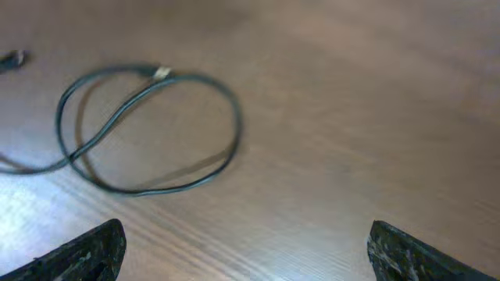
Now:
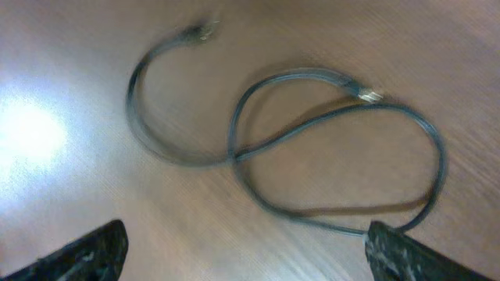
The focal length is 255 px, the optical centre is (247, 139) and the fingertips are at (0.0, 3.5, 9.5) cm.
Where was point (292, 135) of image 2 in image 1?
[115, 123]
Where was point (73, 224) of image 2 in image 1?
out of view
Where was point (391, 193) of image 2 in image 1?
[206, 148]
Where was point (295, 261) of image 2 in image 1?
[146, 229]
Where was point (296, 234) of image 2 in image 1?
[141, 206]
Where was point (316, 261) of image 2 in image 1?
[164, 223]
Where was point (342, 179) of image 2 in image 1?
[166, 150]
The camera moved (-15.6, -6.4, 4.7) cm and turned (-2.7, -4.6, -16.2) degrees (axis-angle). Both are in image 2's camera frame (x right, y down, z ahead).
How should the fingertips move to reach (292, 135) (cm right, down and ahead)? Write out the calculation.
Match in image 1: (115, 123)
Lens distortion: small
With the camera's turn undone = (115, 123) rotated by (2.7, 4.6, 16.2) degrees = (150, 79)
Shift in x = 150 − 292 = -142 px
Pixels from centre = 150 − 247 = -97 px
Depth = (focal length × move right − pixels from centre × move ahead) ÷ shift = (255 × (-15.6) − (-97) × 4.7) ÷ (-142) = (-3978 − (-455.9)) ÷ (-142) = -3522.1 ÷ (-142) = 24.8 cm
Right of the camera = (x − centre x) × depth ÷ focal length = (292 − 247) × 24.8 ÷ 255 = 4.4 cm
Down from the camera = (y − centre y) × depth ÷ focal length = (135 − 139) × 24.8 ÷ 255 = -0.4 cm
Offset = (right, down, depth) − fingertips = (4.4, -0.4, 24.8) − (0.0, 3.5, 9.5) = (4.4, -3.9, 15.3) cm
Is that point where the fingertips would close? no
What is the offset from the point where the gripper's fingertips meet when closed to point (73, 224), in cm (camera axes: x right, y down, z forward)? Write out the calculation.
Match in image 1: out of view, so can't triangulate
Estimated depth ≈ 27.0 cm
Right of the camera ≈ -18.8 cm
Down from the camera ≈ 9.1 cm
Offset = (right, down, depth) − fingertips = (-18.8, 9.1, 27.0) − (0.0, 3.5, 9.5) = (-18.8, 5.6, 17.5) cm
Is that point where the fingertips would close? no
